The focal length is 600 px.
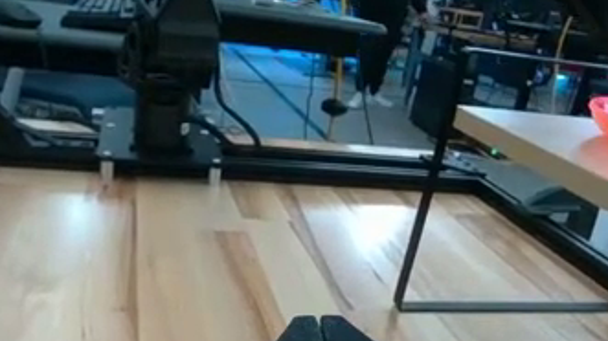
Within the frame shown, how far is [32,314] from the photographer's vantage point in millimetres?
338

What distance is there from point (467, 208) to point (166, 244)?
13.66 inches

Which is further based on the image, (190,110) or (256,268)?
(190,110)

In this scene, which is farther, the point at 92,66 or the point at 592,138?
the point at 92,66

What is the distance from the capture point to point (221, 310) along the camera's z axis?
1.241ft

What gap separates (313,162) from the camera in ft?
2.221

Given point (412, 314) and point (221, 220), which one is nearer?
point (412, 314)

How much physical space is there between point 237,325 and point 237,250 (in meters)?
0.107

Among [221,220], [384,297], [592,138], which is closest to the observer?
[592,138]

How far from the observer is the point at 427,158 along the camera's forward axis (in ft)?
2.456

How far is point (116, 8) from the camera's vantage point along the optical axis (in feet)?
3.799

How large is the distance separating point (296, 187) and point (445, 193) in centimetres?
17.9

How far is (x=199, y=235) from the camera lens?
48.1 centimetres

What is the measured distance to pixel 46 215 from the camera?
47.2 centimetres

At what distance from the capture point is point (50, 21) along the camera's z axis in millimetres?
1034

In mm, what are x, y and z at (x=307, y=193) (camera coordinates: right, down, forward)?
(3, 25, 623)

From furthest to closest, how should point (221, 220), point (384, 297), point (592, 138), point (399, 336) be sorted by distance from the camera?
1. point (221, 220)
2. point (384, 297)
3. point (399, 336)
4. point (592, 138)

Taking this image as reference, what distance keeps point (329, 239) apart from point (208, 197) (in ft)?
0.426

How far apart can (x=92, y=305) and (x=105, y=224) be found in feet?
0.406

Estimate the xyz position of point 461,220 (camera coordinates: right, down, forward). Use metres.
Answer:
(0.160, 0.053, 0.614)

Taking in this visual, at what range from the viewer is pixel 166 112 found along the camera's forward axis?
0.592 meters

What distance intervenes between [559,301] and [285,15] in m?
0.753

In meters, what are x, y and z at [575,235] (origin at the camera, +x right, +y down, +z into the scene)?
(0.257, 0.063, 0.573)
